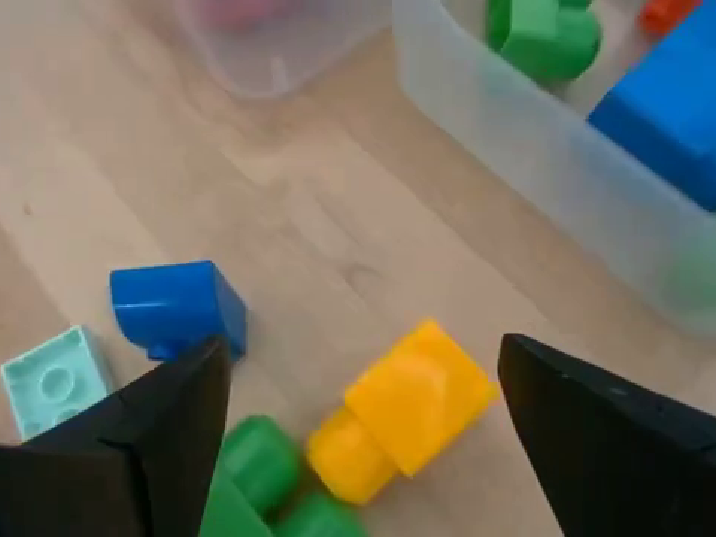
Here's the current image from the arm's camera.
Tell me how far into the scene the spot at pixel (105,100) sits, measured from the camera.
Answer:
219 millimeters.
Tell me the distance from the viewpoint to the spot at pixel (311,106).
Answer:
219 millimeters.
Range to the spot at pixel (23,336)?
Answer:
179 millimeters.
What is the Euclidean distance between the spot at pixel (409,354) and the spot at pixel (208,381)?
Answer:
74 millimeters.
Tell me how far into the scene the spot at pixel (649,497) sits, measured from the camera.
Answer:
68 millimeters.
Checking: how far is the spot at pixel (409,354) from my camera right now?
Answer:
147 millimeters.
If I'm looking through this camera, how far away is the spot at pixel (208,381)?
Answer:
86 millimeters.
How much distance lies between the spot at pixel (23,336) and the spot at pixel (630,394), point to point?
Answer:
201 millimeters.
